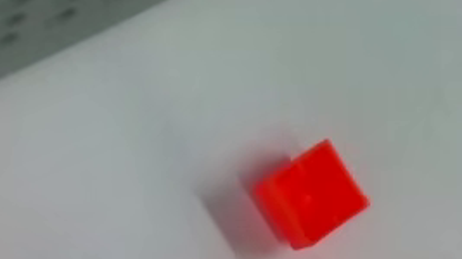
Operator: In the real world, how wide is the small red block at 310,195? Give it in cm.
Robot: 2
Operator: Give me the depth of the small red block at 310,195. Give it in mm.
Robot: 206
